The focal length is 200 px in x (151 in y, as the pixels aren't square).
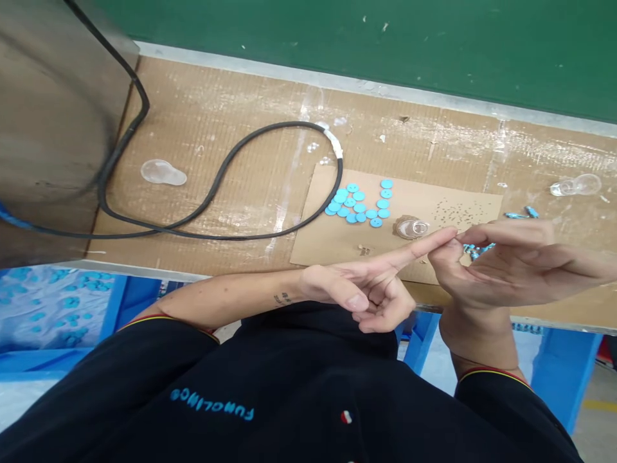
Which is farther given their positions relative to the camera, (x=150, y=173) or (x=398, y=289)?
(x=150, y=173)

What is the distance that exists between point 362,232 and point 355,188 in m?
0.08

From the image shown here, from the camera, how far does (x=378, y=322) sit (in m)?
0.14

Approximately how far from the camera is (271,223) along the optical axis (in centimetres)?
30.1

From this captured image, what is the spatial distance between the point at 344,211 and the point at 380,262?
0.14m

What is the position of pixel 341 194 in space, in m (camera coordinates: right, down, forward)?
(0.048, -0.069, 0.284)

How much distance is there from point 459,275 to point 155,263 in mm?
379

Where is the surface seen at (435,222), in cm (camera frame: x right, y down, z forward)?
(18.7, -1.9, 27.8)

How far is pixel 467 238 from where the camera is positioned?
137mm

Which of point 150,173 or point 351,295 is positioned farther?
point 150,173

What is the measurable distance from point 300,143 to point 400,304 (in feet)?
0.97

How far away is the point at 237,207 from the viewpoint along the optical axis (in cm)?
30.5

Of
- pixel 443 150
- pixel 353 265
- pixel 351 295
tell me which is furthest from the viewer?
pixel 443 150

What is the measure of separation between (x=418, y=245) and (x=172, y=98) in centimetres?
40.6

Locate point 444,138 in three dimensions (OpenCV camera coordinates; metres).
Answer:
(0.202, -0.183, 0.278)

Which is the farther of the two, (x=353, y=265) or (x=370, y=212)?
(x=370, y=212)

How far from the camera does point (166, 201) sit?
0.31 m

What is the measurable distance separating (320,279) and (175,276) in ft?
0.88

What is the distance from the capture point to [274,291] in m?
0.23

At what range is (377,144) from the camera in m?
0.29

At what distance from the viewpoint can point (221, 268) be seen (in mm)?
310

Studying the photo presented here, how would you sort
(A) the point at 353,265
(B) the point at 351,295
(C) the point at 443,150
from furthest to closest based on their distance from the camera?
(C) the point at 443,150, (A) the point at 353,265, (B) the point at 351,295

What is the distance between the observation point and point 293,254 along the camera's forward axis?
0.976 feet
